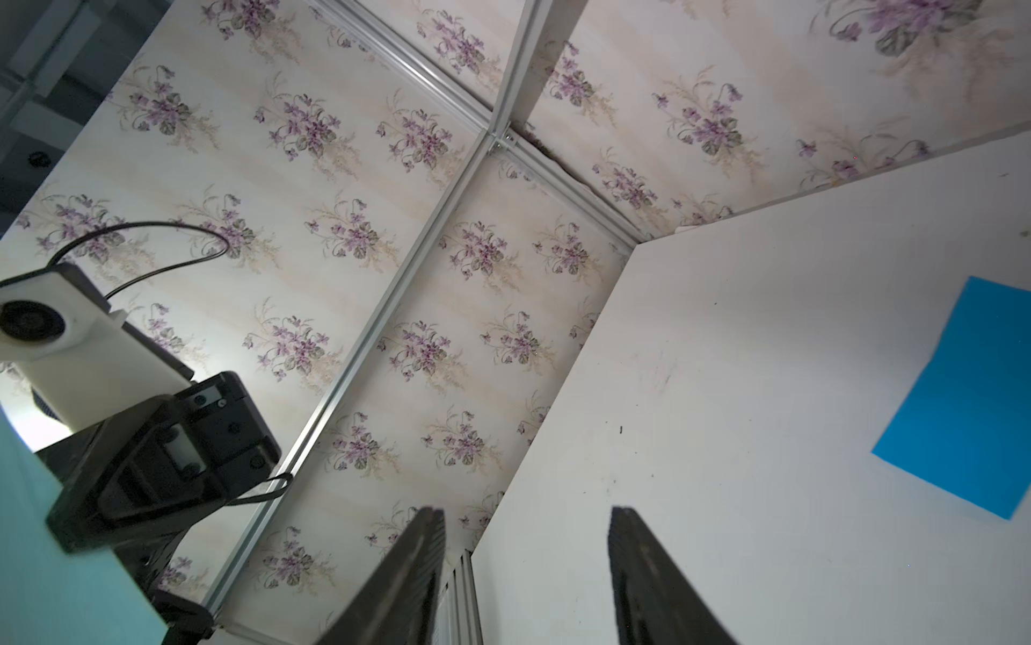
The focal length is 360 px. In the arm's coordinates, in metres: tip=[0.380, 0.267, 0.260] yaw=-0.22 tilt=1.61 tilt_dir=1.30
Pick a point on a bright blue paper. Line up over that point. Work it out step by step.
Bright blue paper: pixel (943, 439)
Spot straight below the gripper: below the image
Gap right in the image ≈ 0.095 m
Gap up in the image ≈ 0.116 m
Image right, in the arm's axes = (cos(yaw), sin(yaw)) = (cos(-0.22), sin(-0.22)) = (0.976, -0.218)
Image up, in the arm's axes = (-sin(yaw), cos(yaw)) = (0.218, 0.976)
Move = gap right × image right + gap up × image up = 0.095 × (0.976, -0.218) + 0.116 × (0.218, 0.976) = (0.118, 0.093) m
Goal = tip + move = (0.380, 0.267) + (0.118, 0.093) = (0.498, 0.360) m
Distance to move = √(0.118² + 0.093²) = 0.150 m
Already lined up (within 0.02 m)? 0.150 ≥ 0.02, so no
